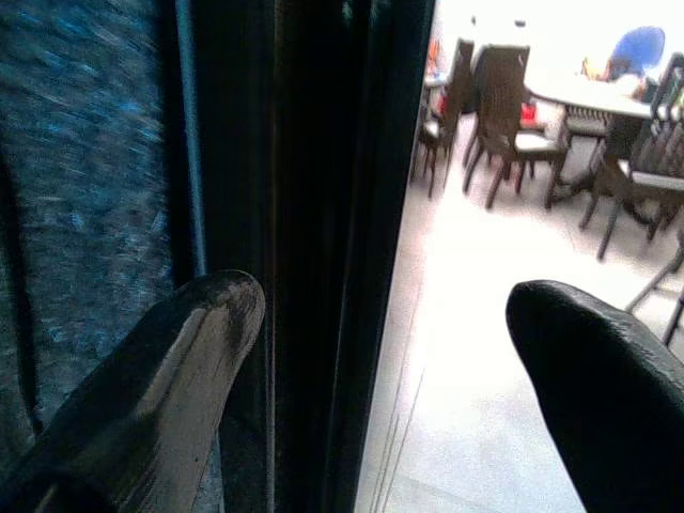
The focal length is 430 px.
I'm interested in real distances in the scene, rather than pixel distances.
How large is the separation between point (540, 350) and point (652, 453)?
0.102 ft

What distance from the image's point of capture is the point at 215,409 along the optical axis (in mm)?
78

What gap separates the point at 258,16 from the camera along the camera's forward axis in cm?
9.4

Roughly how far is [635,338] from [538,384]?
0.087ft

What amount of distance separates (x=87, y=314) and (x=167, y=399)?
3.05 inches

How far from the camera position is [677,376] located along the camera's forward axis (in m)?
0.061

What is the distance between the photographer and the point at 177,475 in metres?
0.064

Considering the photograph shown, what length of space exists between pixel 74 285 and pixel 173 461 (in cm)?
7.4

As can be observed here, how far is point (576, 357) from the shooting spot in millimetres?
78

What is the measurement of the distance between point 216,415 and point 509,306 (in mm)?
70

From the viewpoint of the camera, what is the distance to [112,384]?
0.197 feet

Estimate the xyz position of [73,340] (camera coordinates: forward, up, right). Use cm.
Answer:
(12.5, -2.5, -7.7)

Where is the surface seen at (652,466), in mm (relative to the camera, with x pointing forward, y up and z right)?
(60, -29, 44)

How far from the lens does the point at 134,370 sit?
0.204 ft

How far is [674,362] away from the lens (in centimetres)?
6.4

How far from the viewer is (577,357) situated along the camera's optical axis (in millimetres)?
77

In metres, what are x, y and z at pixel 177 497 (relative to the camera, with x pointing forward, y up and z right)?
(0.066, -0.037, -0.024)

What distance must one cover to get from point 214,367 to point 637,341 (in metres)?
0.070
